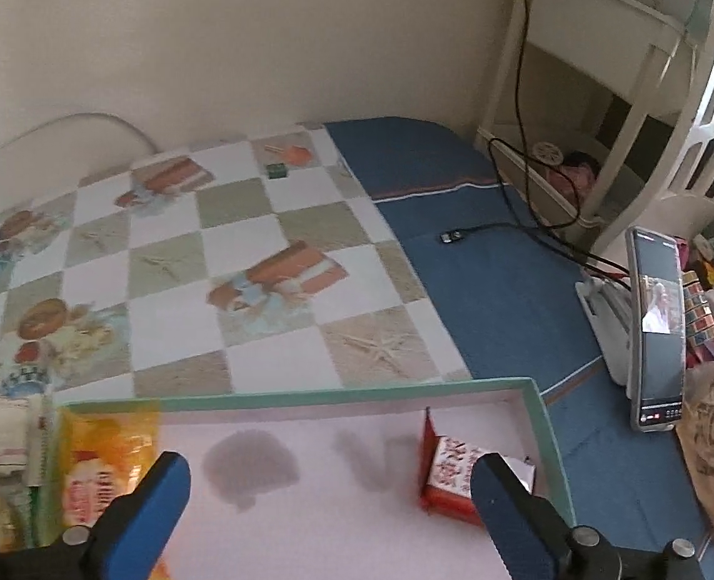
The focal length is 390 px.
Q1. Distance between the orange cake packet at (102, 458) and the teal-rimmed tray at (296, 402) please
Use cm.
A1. approx 10.9 cm

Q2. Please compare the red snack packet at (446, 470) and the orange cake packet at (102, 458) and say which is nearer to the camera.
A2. The orange cake packet is the nearer one.

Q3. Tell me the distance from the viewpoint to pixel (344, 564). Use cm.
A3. Maybe 16.6 cm.

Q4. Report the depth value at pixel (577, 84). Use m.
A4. Roughly 0.526 m.

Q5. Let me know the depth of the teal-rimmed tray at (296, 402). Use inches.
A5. Its depth is about 8.0 in.

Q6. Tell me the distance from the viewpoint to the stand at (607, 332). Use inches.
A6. Estimated at 11.6 in.

